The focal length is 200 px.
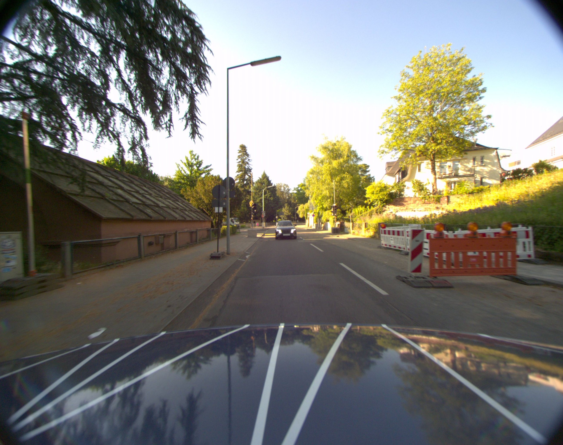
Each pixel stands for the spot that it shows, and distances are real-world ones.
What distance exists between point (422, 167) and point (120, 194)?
35.8m

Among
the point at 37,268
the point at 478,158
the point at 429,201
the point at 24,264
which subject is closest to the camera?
the point at 24,264

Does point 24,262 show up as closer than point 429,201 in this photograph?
Yes

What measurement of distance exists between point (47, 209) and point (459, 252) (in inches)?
485

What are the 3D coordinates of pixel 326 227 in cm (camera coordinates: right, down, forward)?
(693, 38, 3121)

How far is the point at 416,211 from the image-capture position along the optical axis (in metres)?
24.7

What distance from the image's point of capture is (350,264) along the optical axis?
7731 mm

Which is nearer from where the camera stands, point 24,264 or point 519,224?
point 24,264

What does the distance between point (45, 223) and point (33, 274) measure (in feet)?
12.8

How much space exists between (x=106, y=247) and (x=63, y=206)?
1903mm

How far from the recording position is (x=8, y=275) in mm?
3885

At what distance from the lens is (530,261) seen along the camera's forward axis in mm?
6001

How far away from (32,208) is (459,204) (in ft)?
106

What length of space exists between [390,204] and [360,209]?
3.69 m

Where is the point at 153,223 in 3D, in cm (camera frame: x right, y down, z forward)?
(-647, -6, 992)

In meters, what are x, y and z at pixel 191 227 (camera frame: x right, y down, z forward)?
(-6.77, 0.21, 14.66)

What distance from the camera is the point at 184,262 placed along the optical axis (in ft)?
25.5

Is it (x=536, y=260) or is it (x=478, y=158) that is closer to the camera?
(x=536, y=260)

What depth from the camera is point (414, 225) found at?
1174 cm

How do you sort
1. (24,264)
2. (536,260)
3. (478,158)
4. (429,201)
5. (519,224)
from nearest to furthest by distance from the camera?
(24,264) → (536,260) → (519,224) → (429,201) → (478,158)

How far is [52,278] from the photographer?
4.89 meters

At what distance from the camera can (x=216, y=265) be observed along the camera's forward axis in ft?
23.9

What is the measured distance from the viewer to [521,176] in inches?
1212
